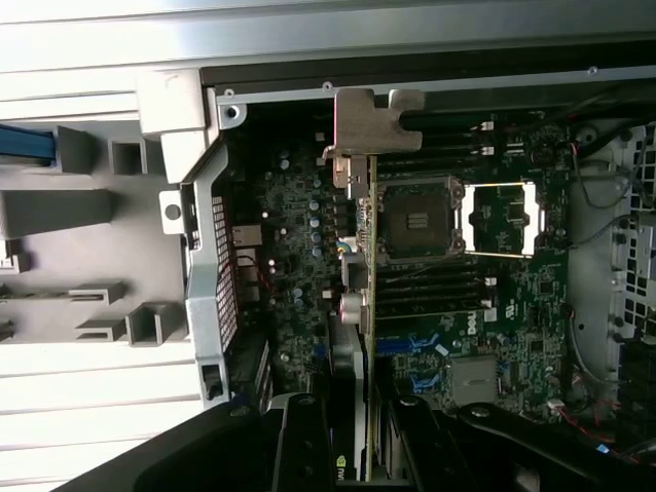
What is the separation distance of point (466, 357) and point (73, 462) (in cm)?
41.6

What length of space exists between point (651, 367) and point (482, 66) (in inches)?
11.06

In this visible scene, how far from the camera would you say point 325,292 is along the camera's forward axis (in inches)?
14.05

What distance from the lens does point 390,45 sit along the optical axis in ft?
1.181

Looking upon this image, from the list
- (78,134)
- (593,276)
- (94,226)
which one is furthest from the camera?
(593,276)

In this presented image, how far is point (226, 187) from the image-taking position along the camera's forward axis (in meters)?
0.333

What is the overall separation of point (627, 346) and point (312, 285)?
277 millimetres

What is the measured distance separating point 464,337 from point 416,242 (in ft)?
0.344

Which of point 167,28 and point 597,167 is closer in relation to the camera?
point 167,28

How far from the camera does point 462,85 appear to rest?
209 mm

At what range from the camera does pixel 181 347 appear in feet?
1.309

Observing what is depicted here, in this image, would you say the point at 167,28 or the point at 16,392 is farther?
the point at 16,392

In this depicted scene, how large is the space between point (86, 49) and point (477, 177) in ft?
1.199

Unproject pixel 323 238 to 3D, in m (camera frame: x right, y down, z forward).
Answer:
(-0.004, -0.006, 0.367)

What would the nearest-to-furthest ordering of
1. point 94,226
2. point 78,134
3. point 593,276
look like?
point 78,134
point 94,226
point 593,276

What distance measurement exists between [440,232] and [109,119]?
31.8 cm

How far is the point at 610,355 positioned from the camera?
41.0 cm

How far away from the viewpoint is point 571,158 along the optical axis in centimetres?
36.4

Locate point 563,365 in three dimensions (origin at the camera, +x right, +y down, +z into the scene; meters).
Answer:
(0.232, 0.117, 0.393)

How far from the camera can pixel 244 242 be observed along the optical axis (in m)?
0.336

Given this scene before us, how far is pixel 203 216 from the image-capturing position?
0.228 metres

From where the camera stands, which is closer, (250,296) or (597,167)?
(250,296)

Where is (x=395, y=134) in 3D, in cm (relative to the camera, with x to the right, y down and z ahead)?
(2.2, -3.6, 13.0)
